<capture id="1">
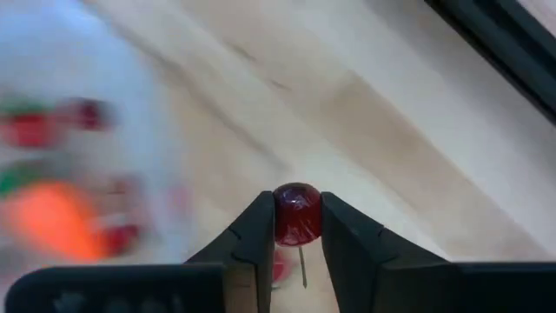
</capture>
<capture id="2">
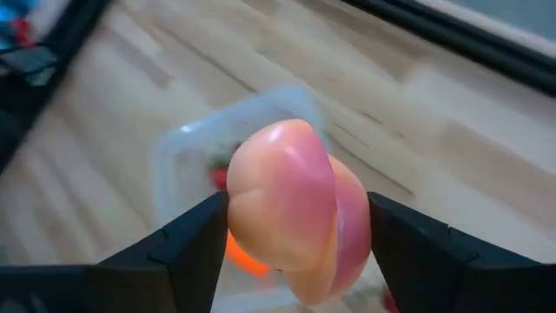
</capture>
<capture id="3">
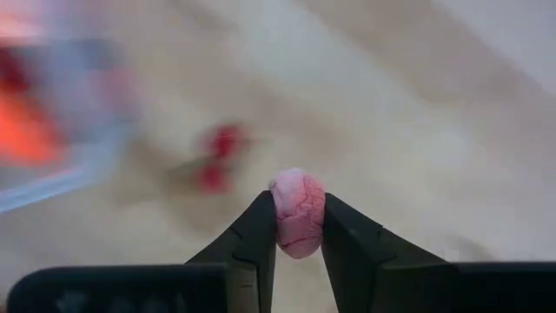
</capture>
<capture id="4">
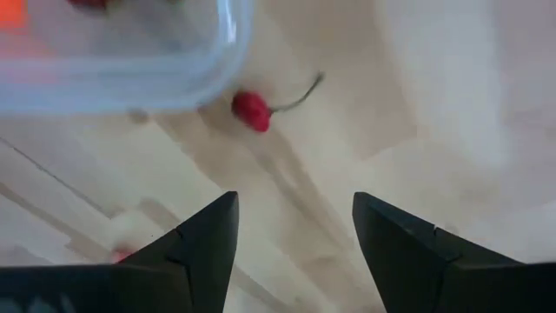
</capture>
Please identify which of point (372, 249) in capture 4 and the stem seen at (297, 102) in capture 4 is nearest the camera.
point (372, 249) in capture 4
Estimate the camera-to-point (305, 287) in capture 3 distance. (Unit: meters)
~0.218 m
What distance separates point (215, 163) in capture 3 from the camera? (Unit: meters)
~0.196 m
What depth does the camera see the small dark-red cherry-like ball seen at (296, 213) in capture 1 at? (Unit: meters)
~0.095 m
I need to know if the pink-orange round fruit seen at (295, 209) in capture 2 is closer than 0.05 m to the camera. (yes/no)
no
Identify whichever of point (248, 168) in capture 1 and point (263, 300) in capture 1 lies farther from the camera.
point (248, 168) in capture 1
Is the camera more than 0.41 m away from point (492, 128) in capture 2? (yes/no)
no
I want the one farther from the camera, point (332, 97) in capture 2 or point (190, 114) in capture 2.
point (190, 114) in capture 2
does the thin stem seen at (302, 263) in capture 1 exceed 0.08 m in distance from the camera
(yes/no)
yes
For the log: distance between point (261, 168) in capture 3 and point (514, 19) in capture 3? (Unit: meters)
~0.158 m
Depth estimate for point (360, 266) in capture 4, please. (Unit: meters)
~0.253 m
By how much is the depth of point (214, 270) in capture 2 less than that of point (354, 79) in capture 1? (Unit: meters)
0.086 m
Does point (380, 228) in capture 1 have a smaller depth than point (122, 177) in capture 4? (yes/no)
yes
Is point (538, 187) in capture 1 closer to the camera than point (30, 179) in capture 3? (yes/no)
yes
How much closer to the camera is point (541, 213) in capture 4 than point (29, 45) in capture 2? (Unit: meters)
0.221 m
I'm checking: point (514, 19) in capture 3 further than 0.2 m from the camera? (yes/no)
no
